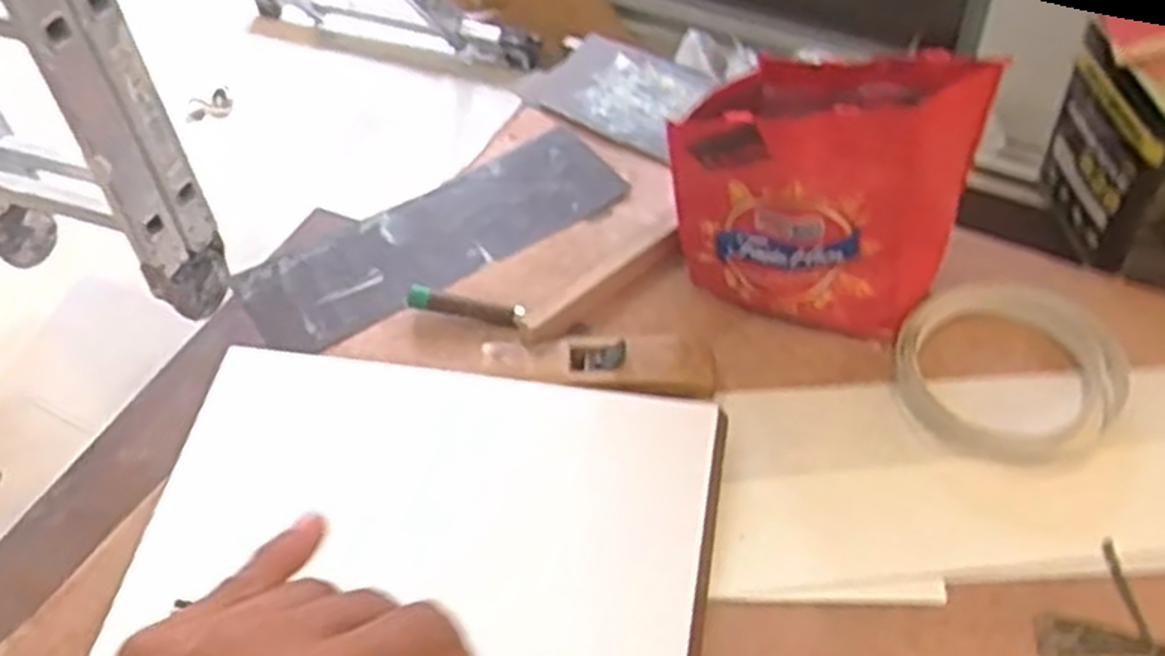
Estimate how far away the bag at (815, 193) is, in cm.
100.1
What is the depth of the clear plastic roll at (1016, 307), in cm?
101.5
